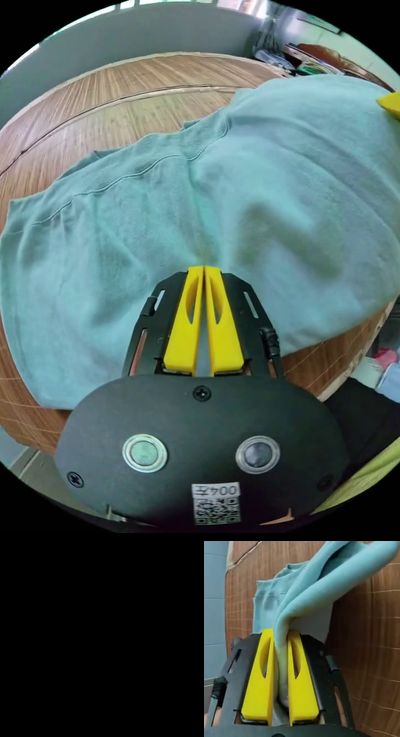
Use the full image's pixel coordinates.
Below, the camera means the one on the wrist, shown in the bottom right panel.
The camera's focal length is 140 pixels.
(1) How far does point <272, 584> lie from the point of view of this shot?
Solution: 467 mm or so.
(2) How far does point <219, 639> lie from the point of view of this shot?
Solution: 1463 mm or so.
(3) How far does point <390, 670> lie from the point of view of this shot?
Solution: 256 mm or so.
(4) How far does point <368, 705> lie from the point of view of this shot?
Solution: 290 mm or so.
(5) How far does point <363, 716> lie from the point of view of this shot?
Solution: 298 mm or so.
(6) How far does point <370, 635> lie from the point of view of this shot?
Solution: 278 mm or so.
